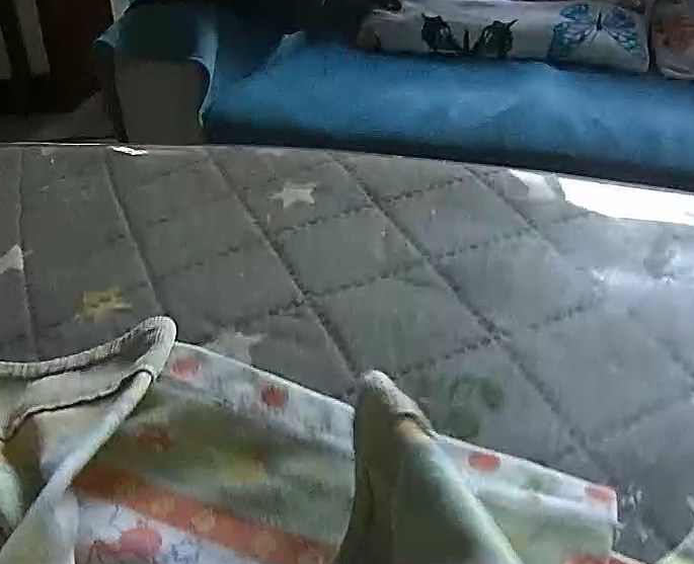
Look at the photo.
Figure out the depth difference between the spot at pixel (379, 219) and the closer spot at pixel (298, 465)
4.8 inches
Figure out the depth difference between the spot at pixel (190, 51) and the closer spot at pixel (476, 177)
35.6 inches
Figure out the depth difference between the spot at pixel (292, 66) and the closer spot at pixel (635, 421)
49.6 inches
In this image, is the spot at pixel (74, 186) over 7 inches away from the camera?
Yes
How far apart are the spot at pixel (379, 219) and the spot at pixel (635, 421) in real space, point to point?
6.3 inches
